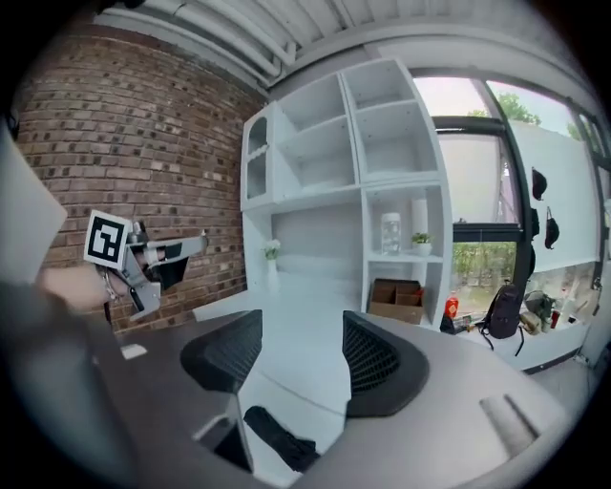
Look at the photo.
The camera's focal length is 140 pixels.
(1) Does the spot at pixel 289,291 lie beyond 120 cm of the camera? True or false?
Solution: false
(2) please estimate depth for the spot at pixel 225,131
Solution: Depth: 80.5 cm.
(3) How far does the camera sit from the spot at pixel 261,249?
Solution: It's about 96.7 cm away.
